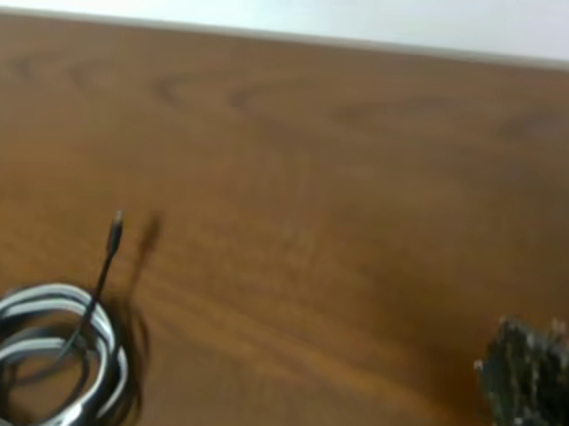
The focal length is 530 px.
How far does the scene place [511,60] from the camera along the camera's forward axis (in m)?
0.51

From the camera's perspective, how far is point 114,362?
13.12 inches

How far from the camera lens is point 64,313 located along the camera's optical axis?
381 millimetres

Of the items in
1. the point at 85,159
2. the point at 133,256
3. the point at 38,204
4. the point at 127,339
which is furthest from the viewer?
the point at 85,159

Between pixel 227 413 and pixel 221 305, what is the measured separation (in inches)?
2.99

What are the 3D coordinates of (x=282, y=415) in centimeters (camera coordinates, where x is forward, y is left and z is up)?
(33.1, 0.2, -12.4)

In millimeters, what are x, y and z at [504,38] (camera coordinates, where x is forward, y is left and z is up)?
(499, -197, 159)

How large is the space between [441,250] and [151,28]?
16.49 inches

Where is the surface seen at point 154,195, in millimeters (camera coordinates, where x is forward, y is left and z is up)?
(446, 113, 15)

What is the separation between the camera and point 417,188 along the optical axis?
0.43 meters

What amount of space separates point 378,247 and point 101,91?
1.103 feet

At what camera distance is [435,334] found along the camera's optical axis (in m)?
0.36

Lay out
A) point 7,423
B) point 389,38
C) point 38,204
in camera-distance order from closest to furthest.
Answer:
point 7,423
point 38,204
point 389,38

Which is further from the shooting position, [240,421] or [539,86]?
[539,86]

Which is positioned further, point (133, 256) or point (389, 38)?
point (389, 38)

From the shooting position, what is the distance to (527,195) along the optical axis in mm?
417

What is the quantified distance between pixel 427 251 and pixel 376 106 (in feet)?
0.51

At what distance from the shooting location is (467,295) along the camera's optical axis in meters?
0.37

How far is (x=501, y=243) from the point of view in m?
0.39

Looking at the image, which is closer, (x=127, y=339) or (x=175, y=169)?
(x=127, y=339)

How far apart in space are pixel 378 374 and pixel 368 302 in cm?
5.0

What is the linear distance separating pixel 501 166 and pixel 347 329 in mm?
186

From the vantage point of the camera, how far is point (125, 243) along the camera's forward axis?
417 mm
